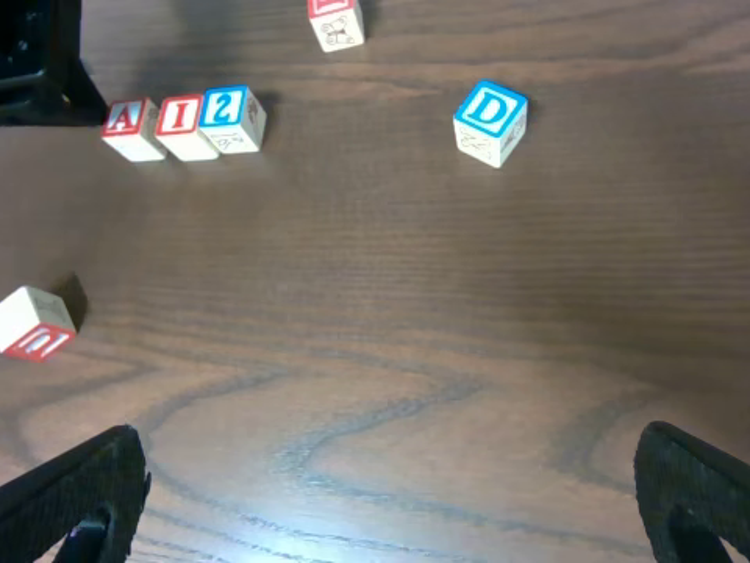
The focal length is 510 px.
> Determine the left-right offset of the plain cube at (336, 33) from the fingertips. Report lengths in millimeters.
33 mm to the left, more or less.
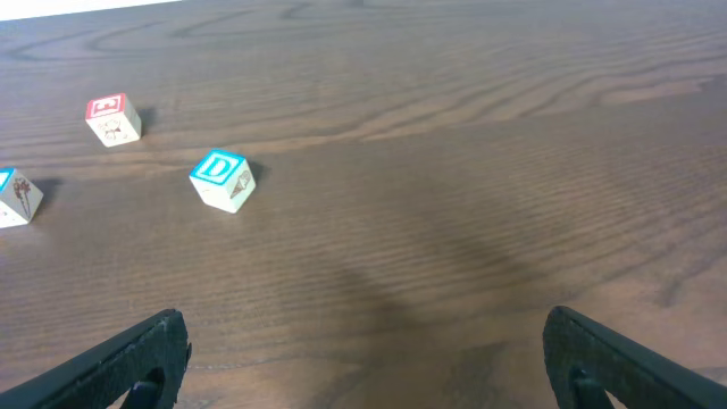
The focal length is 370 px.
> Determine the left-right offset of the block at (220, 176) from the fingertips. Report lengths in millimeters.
97 mm to the left, more or less.
